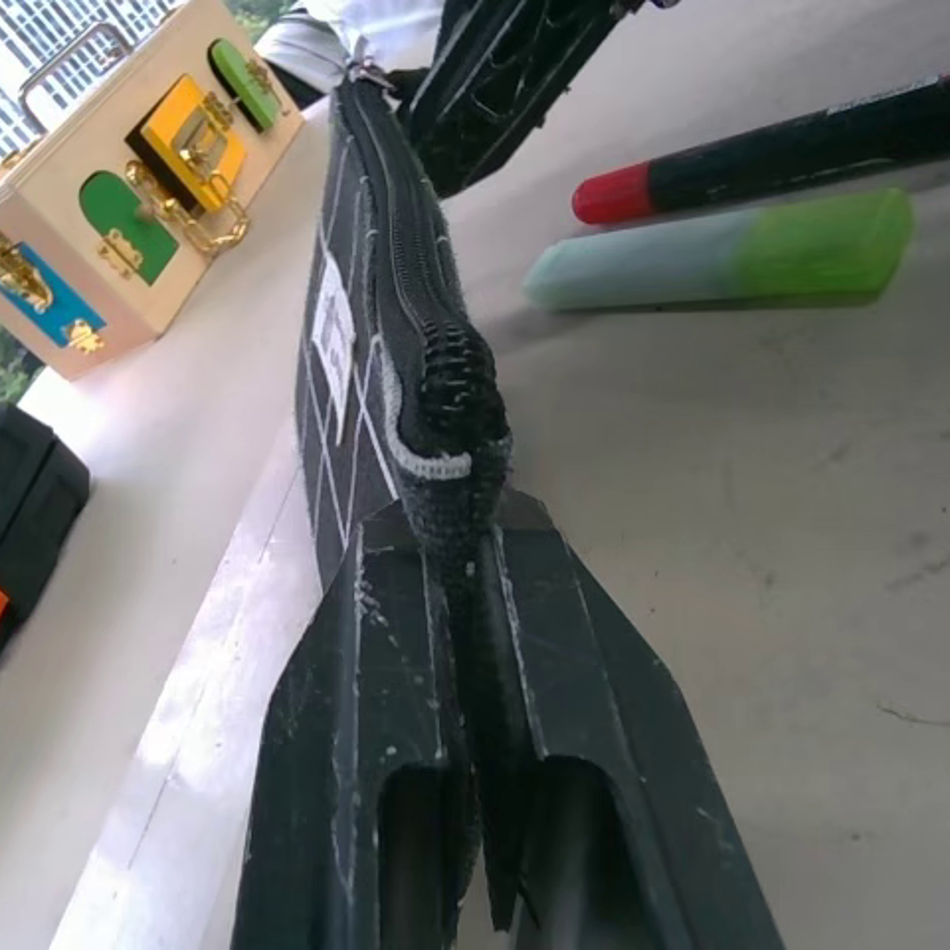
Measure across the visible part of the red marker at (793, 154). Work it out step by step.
True span ≈ 1.7 cm
Edge pixels: (784, 123), (802, 186)
Span in the image = √((802 - 784)² + (186 - 123)²) = 66 px
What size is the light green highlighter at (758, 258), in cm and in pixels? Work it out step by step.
True span ≈ 10.1 cm
Edge pixels: (526, 290), (908, 238)
Span in the image = √((908 - 526)² + (290 - 238)²) = 386 px
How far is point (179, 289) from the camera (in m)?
0.480
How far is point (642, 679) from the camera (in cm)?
6.5
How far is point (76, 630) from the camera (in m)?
0.296
